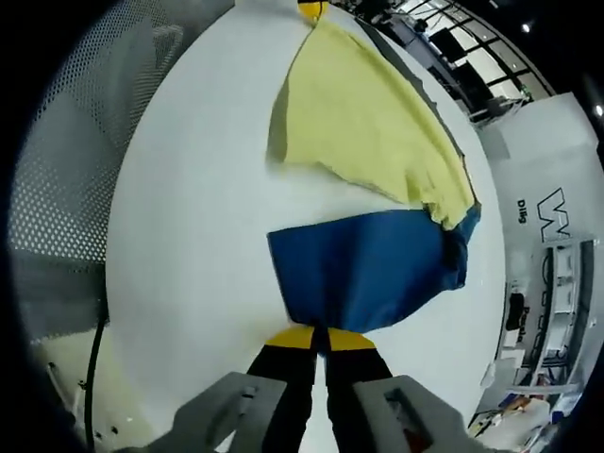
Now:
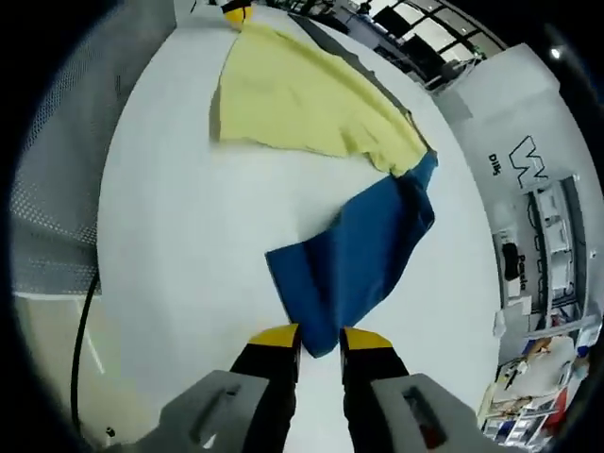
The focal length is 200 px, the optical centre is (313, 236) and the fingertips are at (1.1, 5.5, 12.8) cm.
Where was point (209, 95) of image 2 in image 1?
[272, 98]
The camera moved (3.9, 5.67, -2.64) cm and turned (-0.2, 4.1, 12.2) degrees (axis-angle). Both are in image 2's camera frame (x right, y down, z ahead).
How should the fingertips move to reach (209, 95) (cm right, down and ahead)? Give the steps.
Match in image 1: (272, 98)
Lens distortion: too large to triangulate
Estimated depth ≈ 13.9 cm
Right of the camera ≈ -10.1 cm
Down from the camera ≈ -13.8 cm
Offset = (right, down, depth) - fingertips = (-10.1, -13.8, 13.9) - (1.1, 5.5, 12.8) = (-11.2, -19.3, 1.1) cm
Between the fingers? no
